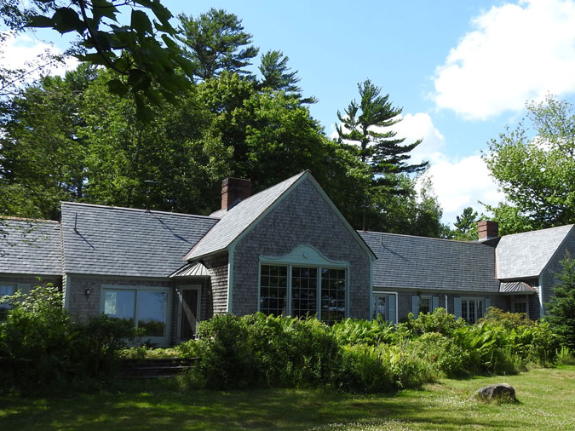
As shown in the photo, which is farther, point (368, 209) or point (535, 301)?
point (368, 209)

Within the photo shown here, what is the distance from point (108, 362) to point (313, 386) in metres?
4.76

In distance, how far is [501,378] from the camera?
14.4 meters

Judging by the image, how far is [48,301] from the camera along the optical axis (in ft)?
48.3

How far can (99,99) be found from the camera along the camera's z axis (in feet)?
114

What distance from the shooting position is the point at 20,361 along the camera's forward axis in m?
11.7

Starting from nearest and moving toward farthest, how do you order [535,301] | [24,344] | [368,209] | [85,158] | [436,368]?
[24,344], [436,368], [535,301], [85,158], [368,209]

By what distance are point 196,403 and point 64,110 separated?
9.49 meters

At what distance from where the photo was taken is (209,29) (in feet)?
156

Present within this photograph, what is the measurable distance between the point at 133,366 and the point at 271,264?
20.1ft

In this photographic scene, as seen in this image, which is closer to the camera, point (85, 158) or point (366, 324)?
point (366, 324)

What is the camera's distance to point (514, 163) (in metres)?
40.1

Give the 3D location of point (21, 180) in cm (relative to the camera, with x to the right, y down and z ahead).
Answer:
(-664, -87, 1439)

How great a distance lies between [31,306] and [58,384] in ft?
14.7

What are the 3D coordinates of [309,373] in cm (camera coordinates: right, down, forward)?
(54, 379, 1281)

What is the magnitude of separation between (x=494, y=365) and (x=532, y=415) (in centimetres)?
675

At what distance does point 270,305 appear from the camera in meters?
18.2

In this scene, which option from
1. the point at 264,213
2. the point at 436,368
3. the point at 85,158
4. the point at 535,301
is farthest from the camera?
the point at 85,158

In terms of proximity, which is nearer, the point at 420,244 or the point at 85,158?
the point at 420,244

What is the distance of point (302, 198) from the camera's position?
19381 millimetres

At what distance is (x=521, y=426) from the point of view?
816cm

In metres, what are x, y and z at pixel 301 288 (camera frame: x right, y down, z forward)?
(0.52, 2.55, 18.81)

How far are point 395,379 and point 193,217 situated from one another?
13.2 m
